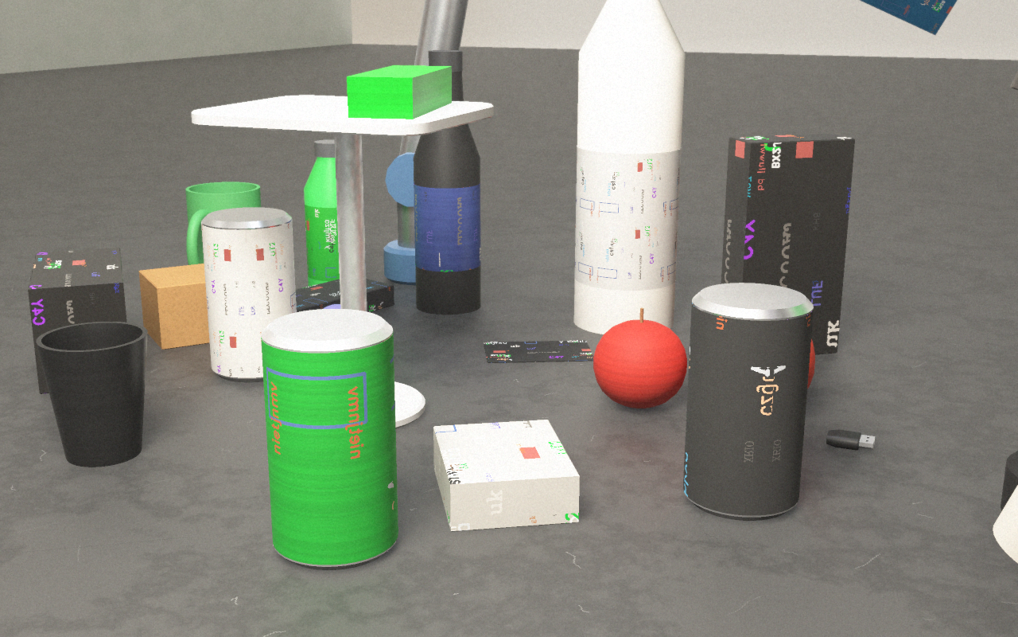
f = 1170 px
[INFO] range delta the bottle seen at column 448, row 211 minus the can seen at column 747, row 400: 0.403 metres
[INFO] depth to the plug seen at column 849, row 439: 0.750 metres
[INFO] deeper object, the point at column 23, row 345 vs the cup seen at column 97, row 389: The point at column 23, row 345
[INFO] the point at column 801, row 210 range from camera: 0.907 metres
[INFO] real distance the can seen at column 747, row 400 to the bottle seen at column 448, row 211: 0.463 metres
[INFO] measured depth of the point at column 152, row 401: 0.836 metres
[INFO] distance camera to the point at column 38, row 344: 0.706 metres
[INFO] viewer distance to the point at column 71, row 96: 3.090 metres
